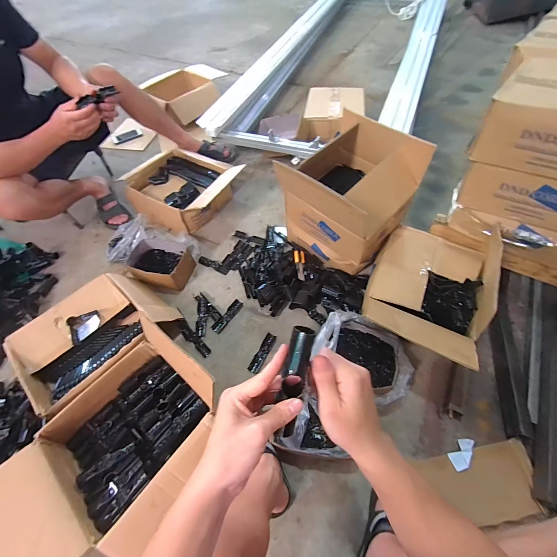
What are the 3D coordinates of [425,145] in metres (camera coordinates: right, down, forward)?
(0.387, -0.351, 0.769)

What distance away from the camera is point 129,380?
2.616 feet

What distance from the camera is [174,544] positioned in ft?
0.864

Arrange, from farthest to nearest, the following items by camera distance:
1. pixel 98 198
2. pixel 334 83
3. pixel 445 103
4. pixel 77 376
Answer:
pixel 334 83 → pixel 445 103 → pixel 98 198 → pixel 77 376

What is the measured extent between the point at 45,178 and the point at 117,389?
769 mm

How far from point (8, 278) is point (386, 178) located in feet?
4.418

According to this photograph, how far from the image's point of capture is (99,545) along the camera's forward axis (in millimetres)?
559

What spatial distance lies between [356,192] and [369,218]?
0.256ft

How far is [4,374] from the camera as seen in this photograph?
91.4 cm

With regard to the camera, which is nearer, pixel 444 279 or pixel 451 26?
pixel 444 279

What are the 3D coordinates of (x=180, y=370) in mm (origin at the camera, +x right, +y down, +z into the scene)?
(-233, 219, 695)

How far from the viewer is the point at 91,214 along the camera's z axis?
128.8 cm

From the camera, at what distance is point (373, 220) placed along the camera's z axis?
2.611 ft

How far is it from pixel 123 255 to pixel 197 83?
1.298 meters

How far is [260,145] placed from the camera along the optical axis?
4.350ft

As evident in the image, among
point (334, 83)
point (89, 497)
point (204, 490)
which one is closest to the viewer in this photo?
point (204, 490)

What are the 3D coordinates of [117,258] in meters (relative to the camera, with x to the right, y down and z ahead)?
(-0.621, -0.077, 1.125)

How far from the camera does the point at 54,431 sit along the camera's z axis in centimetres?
70.4

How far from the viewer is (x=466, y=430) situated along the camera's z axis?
73.9 cm

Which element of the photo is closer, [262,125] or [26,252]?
[26,252]

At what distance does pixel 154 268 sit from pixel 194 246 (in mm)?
170

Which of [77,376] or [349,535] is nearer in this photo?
[349,535]

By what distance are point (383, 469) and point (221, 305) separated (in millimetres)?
744
